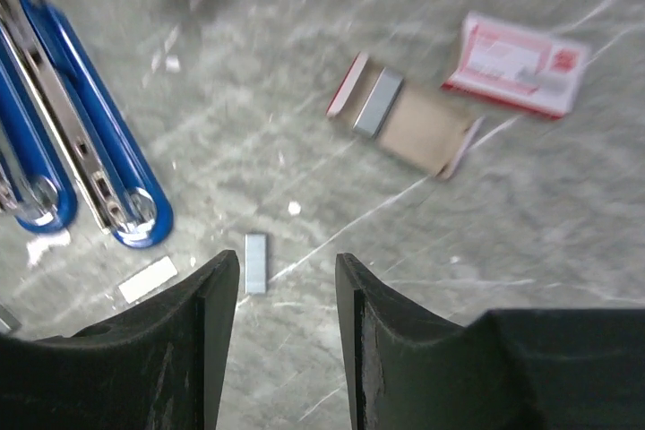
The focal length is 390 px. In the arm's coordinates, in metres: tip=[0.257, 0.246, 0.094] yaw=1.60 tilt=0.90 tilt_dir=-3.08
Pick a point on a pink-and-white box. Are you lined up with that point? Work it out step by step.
Pink-and-white box: pixel (520, 66)
Spot straight below the gripper: (298, 248)
Offset right in the picture ≈ 0.122 m
Offset up in the picture ≈ 0.101 m
Picture right, in the arm's axes = (cos(yaw), sin(yaw)) = (cos(1.60), sin(1.60)) = (-0.029, 1.000)
Picture up, in the arm's axes = (-sin(yaw), cos(yaw)) = (-1.000, -0.029)
Move = offset right · picture right + offset up · picture up = 0.122 · (-0.029, 1.000) + 0.101 · (-1.000, -0.029) = (-0.105, 0.119) m
Goal = tip + move = (0.257, 0.246) + (-0.105, 0.119) = (0.152, 0.365) m
Distance to move = √((-0.105)² + 0.119²) = 0.159 m
Lined up (within 0.02 m)? 0.159 ≥ 0.02, so no
